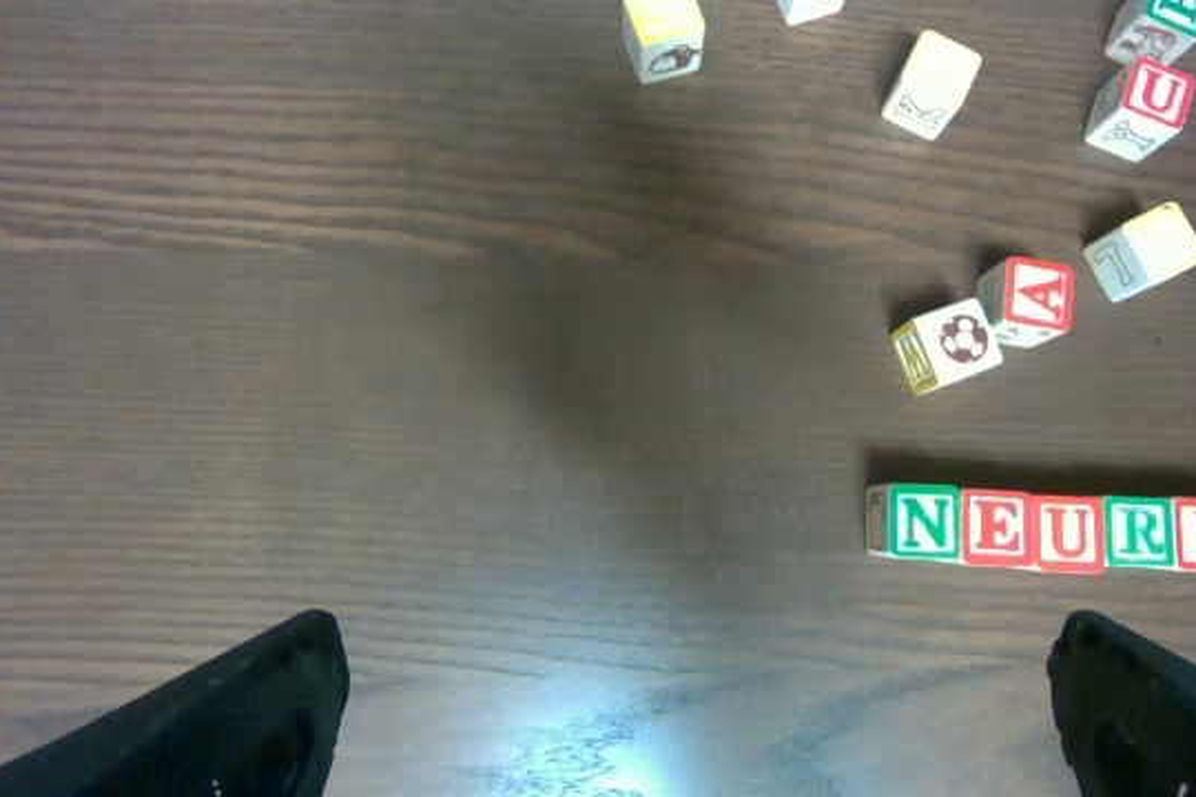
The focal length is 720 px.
Input: In this gripper camera view, is the picture cube @ (1146, 98) too wide to fit between fingers that open to 3.6 inches? (Y/N)
Output: N
Input: i want the red-faced cube @ (1028, 286) where the picture cube @ (1146, 98) is. how far left/right, up/down and forward/back in camera terms?
Output: right by 2.5 inches; up by 3.5 inches; forward by 0.8 inches
